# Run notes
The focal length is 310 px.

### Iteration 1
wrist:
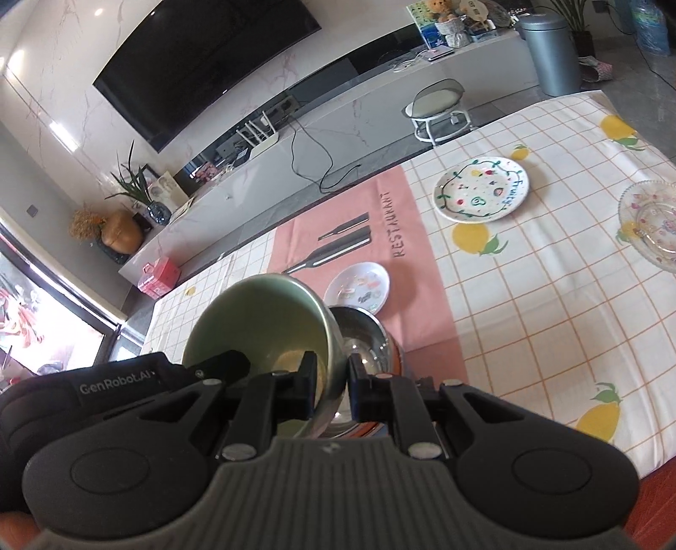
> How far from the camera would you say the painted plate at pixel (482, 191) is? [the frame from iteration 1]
Approximately 0.388 m.

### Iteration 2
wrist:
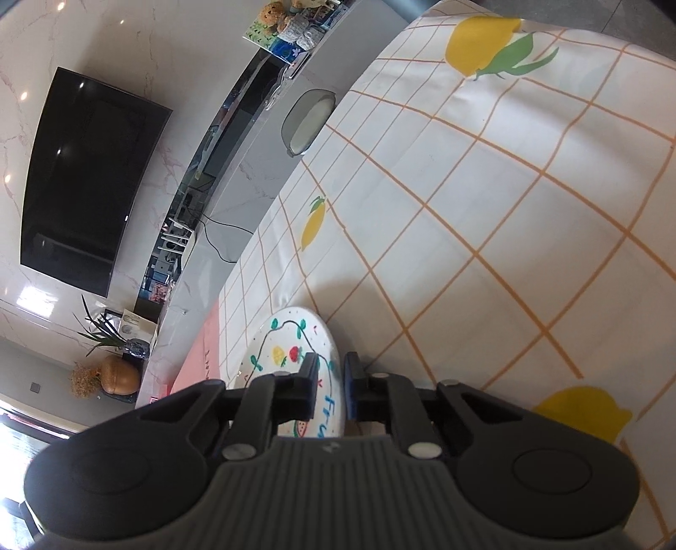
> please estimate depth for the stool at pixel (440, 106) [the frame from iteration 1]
Approximately 1.064 m.

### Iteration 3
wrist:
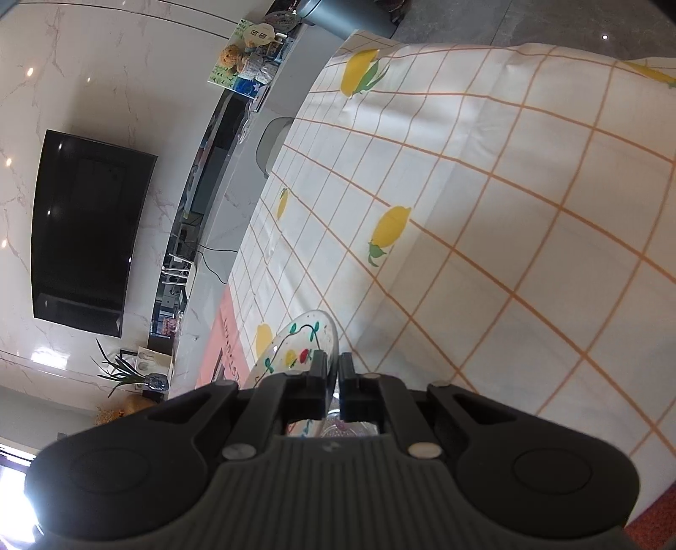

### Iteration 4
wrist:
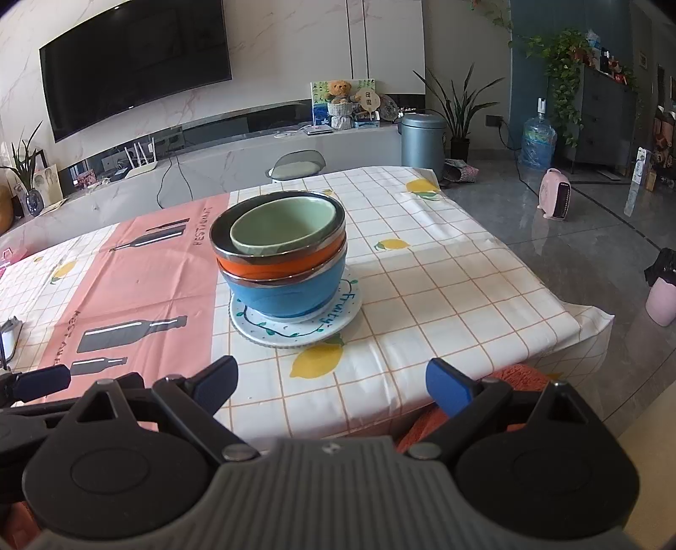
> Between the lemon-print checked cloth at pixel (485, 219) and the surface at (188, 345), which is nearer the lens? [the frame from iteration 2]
The lemon-print checked cloth at pixel (485, 219).
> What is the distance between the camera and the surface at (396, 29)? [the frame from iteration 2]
Approximately 0.934 m.
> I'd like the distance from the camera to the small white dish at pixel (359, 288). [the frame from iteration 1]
Approximately 0.414 m.
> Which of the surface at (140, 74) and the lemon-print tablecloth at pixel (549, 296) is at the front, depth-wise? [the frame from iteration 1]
The lemon-print tablecloth at pixel (549, 296).
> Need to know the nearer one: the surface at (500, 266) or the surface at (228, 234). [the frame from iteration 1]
The surface at (500, 266).
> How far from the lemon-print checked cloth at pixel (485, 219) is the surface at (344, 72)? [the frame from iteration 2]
Approximately 1.207 m.
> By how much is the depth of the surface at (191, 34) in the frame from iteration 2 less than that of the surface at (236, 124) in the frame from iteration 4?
0.647 m.
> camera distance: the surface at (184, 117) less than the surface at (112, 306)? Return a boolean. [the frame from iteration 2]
True
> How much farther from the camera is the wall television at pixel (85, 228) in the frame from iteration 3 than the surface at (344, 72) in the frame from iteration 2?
0.231 m.
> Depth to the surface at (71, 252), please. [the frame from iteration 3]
Approximately 1.282 m.
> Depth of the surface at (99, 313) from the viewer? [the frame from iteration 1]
Approximately 2.074 m.
